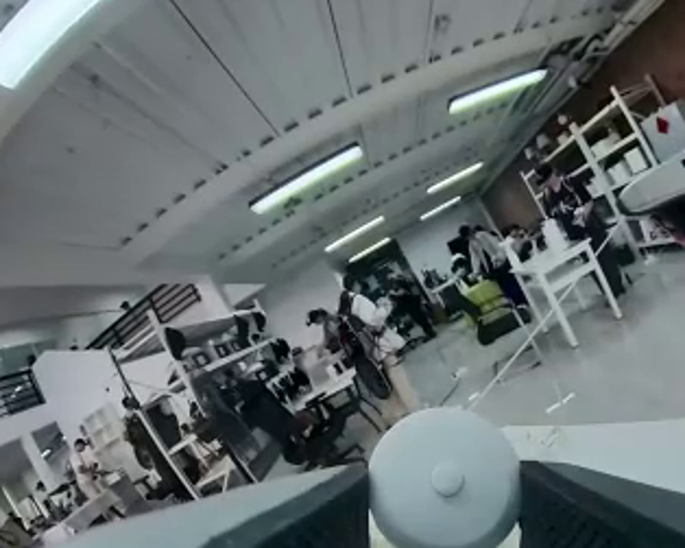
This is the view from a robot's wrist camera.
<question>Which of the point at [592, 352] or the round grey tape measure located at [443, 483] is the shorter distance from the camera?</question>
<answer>round grey tape measure located at [443, 483]</answer>
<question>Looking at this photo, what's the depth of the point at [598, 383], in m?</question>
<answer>1.674</answer>
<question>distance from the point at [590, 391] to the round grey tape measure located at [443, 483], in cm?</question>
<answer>232.6</answer>
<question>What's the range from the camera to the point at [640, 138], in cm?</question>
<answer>243.5</answer>
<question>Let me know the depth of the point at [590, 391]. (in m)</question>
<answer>1.655</answer>
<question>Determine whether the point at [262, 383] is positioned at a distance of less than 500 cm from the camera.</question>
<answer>Yes</answer>
